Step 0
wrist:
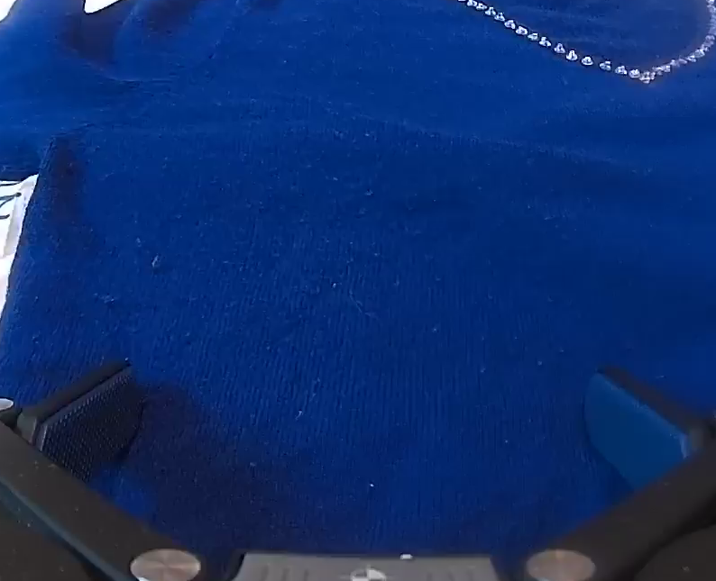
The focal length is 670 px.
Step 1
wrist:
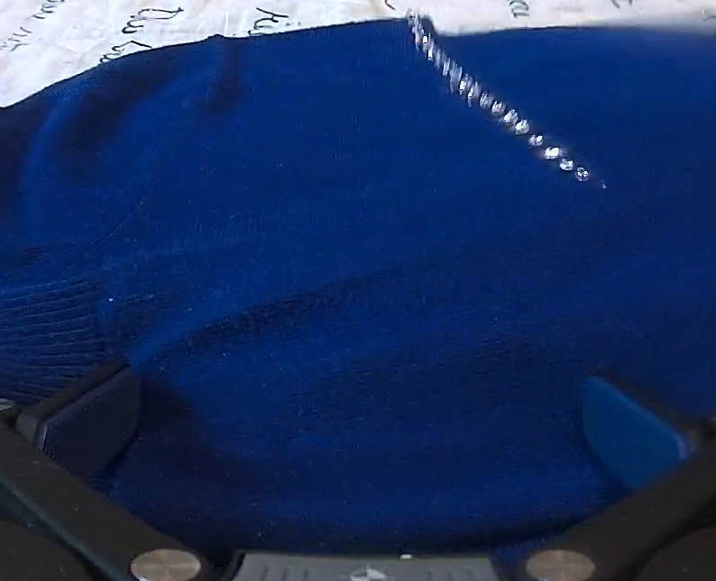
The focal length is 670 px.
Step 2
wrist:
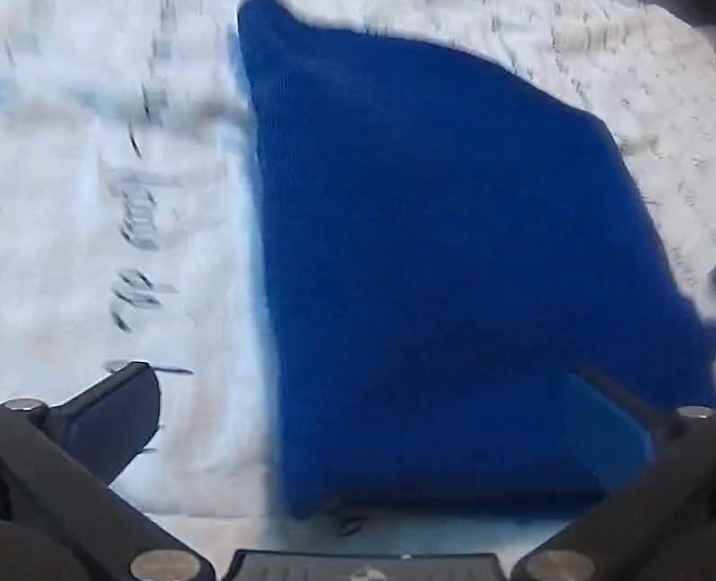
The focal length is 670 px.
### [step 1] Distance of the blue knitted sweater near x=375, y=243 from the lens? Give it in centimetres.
It's roughly 18.2 cm from the lens.

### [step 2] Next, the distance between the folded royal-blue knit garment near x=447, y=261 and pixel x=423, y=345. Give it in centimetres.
Around 3.9 cm, point to point.

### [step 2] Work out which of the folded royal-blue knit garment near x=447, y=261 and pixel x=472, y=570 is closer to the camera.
I'd say pixel x=472, y=570.

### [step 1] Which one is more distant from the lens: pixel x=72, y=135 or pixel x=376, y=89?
pixel x=376, y=89

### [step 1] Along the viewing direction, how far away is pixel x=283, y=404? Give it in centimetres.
Maybe 14.4 cm.

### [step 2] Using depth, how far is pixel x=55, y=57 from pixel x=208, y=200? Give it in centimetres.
roughly 10.0 cm

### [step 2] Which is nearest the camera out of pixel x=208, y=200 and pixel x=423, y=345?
Pretty sure it's pixel x=423, y=345.

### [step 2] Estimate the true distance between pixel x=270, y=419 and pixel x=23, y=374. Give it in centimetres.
About 7.4 cm, straight-line.

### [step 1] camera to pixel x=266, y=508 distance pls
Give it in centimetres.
It's about 12.5 cm away.

